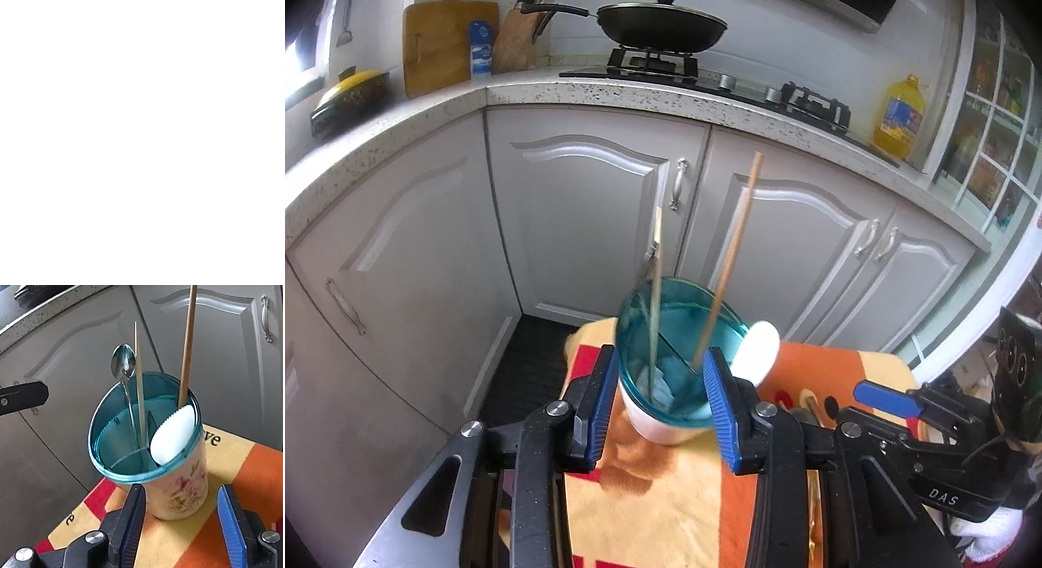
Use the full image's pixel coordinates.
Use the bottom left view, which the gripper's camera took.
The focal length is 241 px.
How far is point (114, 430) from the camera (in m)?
0.273
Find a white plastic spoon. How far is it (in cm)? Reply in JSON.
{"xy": [174, 438], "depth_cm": 19.5}
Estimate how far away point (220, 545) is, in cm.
24.8
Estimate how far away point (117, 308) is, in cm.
62.8
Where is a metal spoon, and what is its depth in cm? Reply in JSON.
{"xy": [123, 364], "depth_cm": 24.8}
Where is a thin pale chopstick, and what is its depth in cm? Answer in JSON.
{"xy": [140, 380], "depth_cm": 25.9}
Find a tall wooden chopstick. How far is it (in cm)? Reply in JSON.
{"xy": [189, 329], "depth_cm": 21.1}
